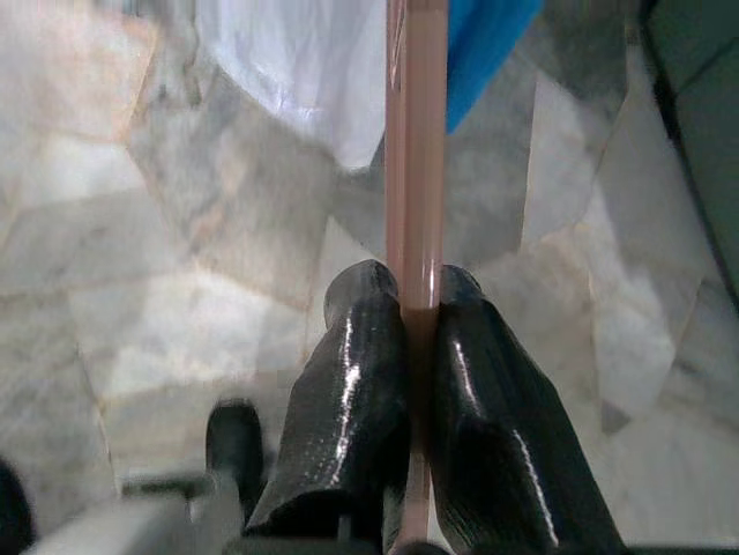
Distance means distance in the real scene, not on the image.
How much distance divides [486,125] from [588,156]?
20.2 centimetres

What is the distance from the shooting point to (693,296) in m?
0.845

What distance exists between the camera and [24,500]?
1.964ft

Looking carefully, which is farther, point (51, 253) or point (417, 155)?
point (51, 253)

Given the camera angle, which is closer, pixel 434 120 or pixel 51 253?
pixel 434 120

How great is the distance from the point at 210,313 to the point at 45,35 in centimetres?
49.9

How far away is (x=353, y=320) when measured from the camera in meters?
0.071

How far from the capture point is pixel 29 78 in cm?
70.7

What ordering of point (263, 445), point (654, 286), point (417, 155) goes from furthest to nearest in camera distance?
point (654, 286), point (263, 445), point (417, 155)

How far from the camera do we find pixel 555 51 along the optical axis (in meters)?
0.897

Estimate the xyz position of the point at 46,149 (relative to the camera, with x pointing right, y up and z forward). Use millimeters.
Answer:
(-465, 177, 688)

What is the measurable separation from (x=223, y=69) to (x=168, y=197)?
228mm

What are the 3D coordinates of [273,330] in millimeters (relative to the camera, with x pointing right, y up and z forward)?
(-136, -84, 685)

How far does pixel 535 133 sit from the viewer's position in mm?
845

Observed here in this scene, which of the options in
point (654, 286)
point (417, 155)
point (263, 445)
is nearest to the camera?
point (417, 155)

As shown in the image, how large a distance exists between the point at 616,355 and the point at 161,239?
2.440 ft

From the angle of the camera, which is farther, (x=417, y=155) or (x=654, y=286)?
(x=654, y=286)

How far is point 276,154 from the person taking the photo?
2.423 feet

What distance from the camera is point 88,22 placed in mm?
739

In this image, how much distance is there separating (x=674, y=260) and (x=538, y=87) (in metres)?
0.401

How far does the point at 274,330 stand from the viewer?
0.686 m

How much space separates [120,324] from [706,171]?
973 mm

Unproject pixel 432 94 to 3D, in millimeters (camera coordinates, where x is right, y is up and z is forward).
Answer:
(10, 26, 70)
